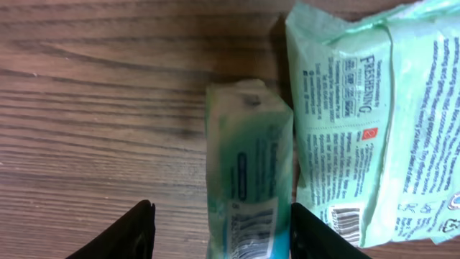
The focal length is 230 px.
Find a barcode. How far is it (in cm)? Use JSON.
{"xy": [253, 219], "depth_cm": 7.7}
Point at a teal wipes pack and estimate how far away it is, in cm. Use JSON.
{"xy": [374, 65], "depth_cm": 7.5}
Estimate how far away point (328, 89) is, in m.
0.081
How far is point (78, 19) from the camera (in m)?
0.101
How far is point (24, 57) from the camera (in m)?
0.108
